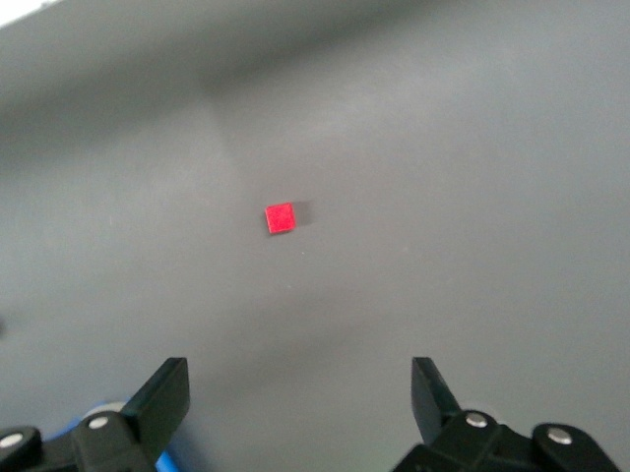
Query: How far away from the viewer does the spot at pixel (95,162) sit?
Result: 56.7 cm
Query: Estimate, in the real 3D scene, the distance from the spot at pixel (462,254) to the spot at pixel (230,262).
Result: 35.8 cm
Query: What is the distance between the camera and the spot at pixel (75,171)?
Result: 57.0 cm
Query: For this image, determine the depth of the spot at pixel (230,262).
Result: 59.3 cm
Query: How much distance separates the camera from the spot at pixel (370,249)?
Result: 58.9 cm
Query: How far back from the lens is the spot at pixel (462,254)?
Result: 58.6 cm
Query: How far from the spot at pixel (370,249) is the spot at pixel (75,171)?
Result: 46.3 cm
